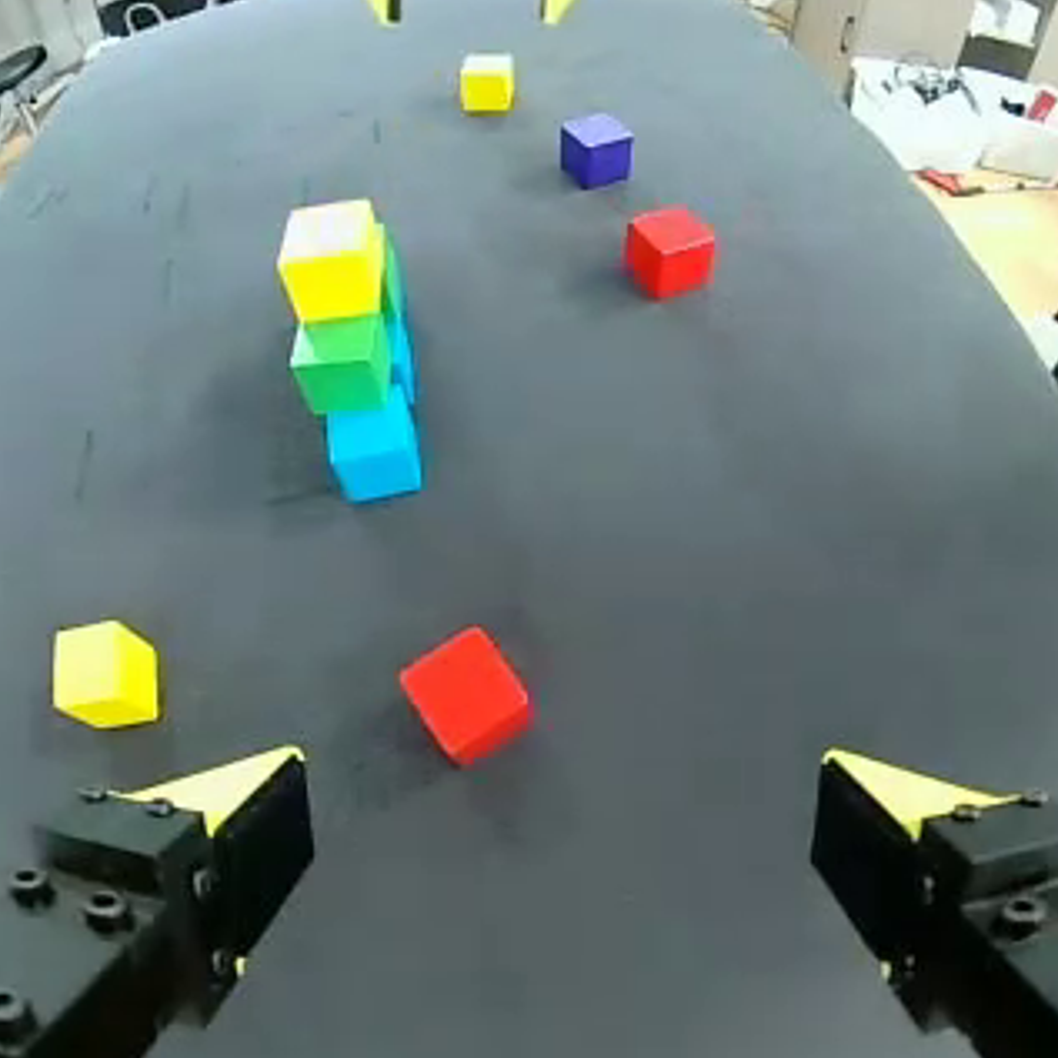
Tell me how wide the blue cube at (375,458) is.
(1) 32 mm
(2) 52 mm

(1)

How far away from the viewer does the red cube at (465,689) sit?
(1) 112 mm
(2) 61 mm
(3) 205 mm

(3)

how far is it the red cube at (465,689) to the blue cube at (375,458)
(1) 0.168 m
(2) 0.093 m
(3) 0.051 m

(2)

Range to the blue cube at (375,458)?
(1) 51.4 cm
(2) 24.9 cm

(2)

